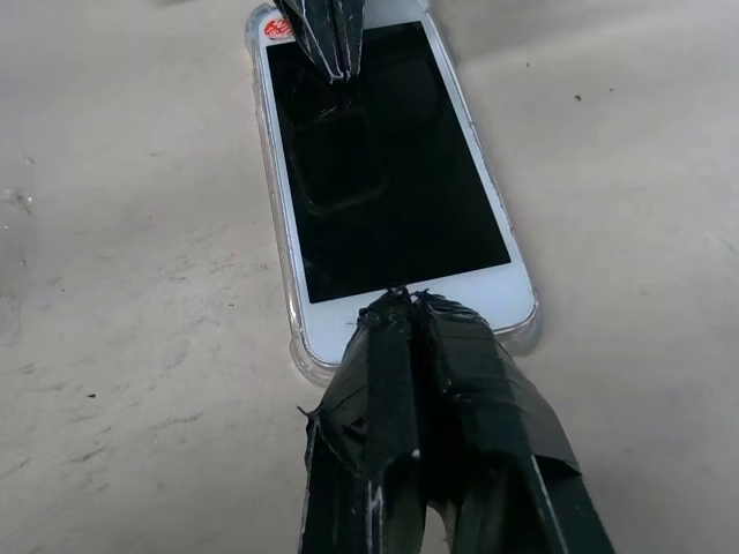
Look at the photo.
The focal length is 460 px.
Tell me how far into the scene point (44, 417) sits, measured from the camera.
approx. 0.111 m

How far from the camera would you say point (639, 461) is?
approx. 0.102 m

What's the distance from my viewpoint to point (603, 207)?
approx. 0.124 m

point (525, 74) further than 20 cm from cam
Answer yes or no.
no

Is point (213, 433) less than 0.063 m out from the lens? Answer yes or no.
no

